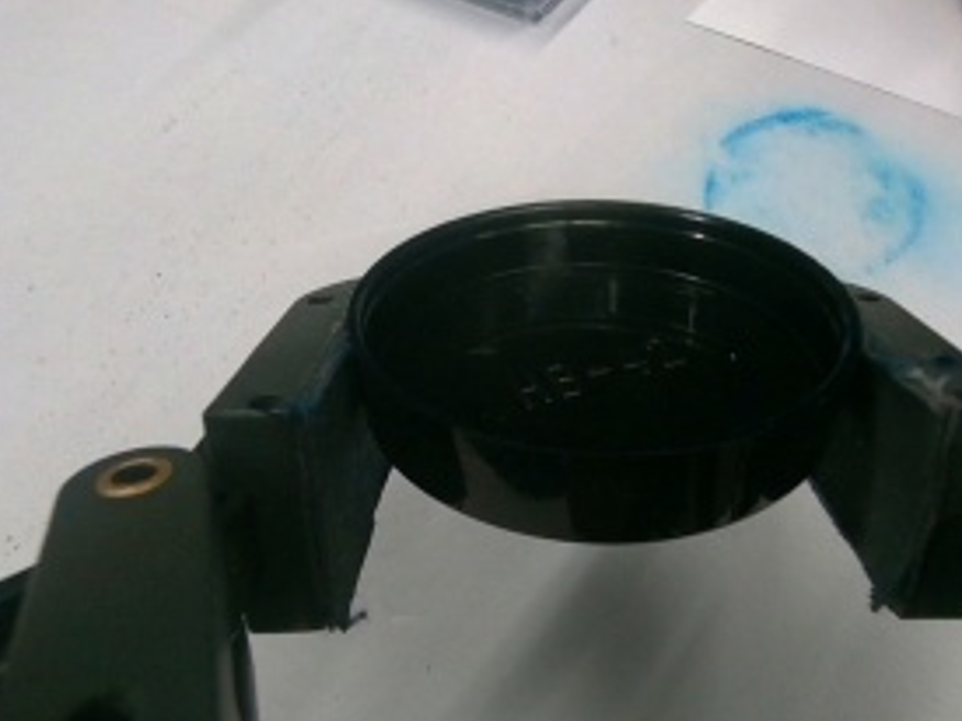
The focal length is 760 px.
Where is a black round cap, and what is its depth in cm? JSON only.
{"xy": [603, 393], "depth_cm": 10.0}
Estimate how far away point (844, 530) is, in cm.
9.2
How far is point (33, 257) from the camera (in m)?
0.188
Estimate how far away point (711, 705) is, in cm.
11.8
